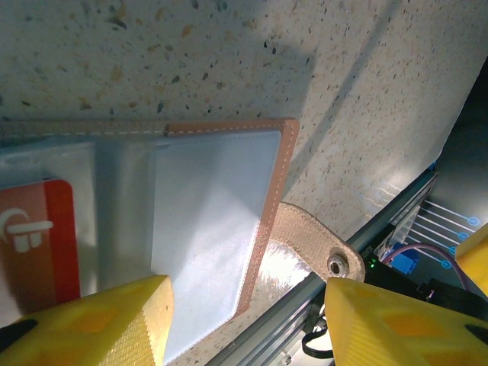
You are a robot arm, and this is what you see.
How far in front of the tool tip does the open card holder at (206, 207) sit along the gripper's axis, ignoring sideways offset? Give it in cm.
around 1.9cm

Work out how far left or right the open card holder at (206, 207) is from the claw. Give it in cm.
left 1.4cm

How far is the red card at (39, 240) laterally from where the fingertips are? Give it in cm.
left 4.6cm

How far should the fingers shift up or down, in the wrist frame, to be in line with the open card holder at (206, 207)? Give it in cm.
up 2.0cm

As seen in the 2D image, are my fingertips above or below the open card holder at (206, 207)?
below

